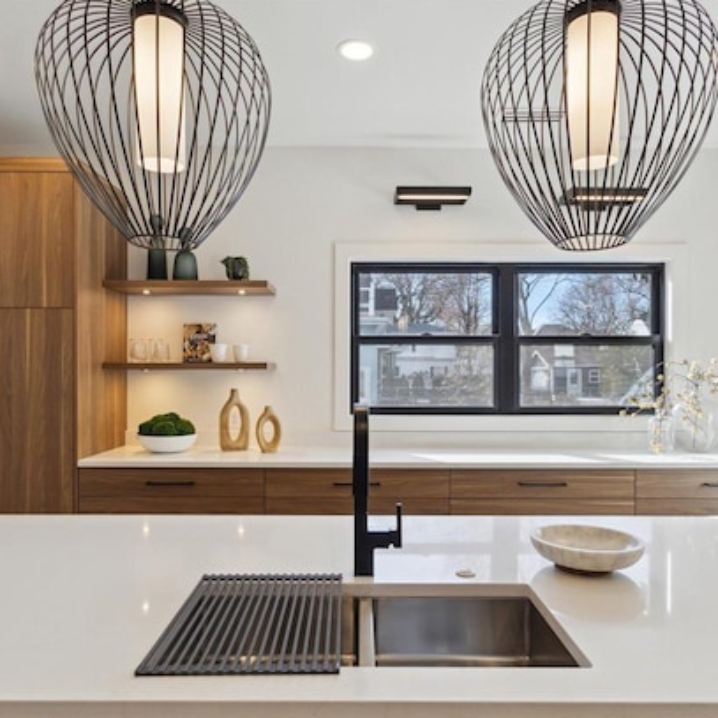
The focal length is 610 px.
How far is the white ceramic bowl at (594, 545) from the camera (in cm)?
137.7
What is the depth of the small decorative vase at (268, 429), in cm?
319.9
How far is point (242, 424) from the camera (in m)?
3.24
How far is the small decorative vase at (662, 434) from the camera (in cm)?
327.1
